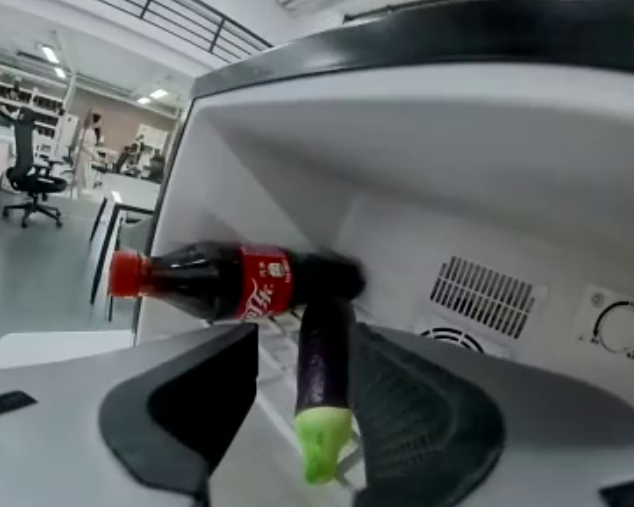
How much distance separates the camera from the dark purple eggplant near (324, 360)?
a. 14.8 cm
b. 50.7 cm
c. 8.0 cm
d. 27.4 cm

a

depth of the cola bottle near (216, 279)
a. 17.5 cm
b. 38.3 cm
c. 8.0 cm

a

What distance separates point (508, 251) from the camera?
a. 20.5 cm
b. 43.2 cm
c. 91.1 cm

a

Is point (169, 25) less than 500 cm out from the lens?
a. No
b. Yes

b

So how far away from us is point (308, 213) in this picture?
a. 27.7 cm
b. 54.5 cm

a

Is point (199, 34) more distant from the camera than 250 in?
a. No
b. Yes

a

